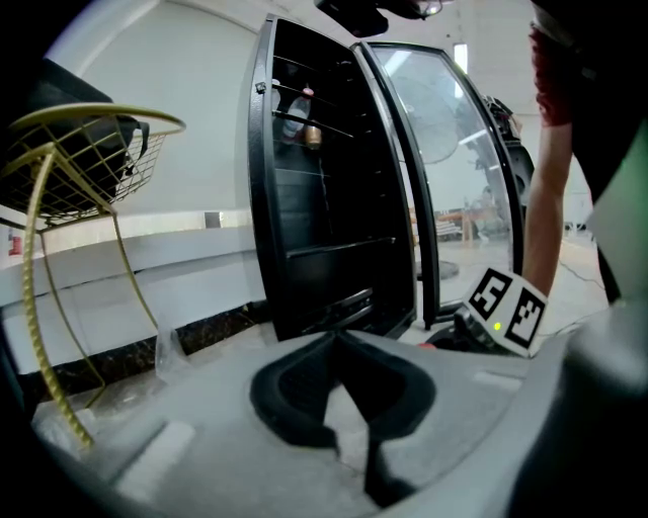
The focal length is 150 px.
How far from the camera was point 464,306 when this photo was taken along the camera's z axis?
151 millimetres

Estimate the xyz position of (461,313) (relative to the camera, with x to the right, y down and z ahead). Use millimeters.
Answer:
(161, 68, 145)

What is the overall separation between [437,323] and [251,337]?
610 millimetres

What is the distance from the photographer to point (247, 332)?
526 millimetres

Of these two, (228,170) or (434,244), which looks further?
(228,170)

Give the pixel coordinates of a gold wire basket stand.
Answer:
(82, 163)

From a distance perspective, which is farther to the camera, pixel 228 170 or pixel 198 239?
pixel 228 170

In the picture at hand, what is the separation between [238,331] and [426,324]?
0.65 meters

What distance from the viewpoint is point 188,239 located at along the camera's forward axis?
0.39 metres

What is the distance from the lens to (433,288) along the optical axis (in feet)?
1.08

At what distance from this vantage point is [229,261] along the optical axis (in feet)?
1.67

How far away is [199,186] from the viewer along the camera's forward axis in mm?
551

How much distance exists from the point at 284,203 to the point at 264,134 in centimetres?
32.9

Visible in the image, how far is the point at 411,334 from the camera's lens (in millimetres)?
364

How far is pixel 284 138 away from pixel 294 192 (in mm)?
210

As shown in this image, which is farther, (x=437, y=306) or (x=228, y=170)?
(x=228, y=170)

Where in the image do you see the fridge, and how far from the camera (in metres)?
[324, 203], 0.591 metres

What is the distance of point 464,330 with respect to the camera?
0.14 m

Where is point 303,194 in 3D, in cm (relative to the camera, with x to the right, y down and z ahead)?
(-9.4, -23.4, 54.0)
